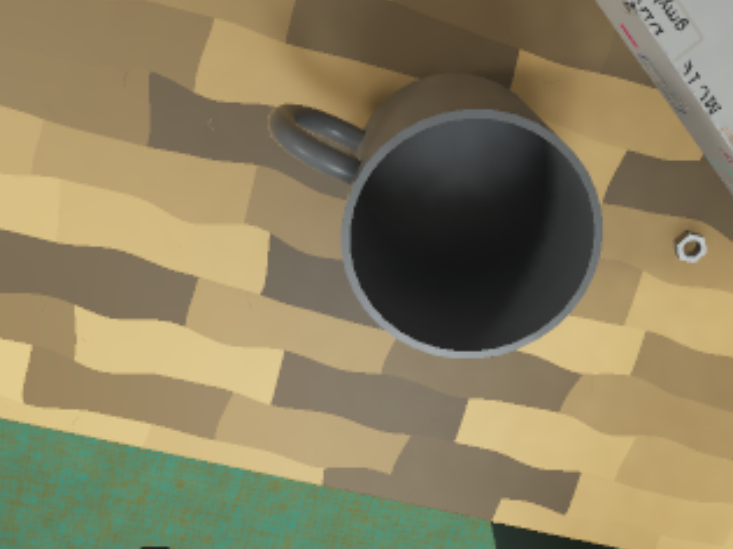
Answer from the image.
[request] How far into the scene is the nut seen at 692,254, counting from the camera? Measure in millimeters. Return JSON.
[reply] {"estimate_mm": 373}
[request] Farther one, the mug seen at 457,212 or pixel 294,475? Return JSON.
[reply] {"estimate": "pixel 294,475"}
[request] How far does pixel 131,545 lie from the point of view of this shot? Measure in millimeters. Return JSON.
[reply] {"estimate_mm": 1520}
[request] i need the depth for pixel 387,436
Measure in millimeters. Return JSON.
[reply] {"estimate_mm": 417}
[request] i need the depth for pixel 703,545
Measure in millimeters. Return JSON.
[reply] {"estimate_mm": 438}
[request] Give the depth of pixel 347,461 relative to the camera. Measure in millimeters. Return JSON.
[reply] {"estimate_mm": 423}
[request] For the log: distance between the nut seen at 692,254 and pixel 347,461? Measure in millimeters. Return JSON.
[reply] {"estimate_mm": 202}
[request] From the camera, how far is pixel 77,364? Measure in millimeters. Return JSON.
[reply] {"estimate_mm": 406}
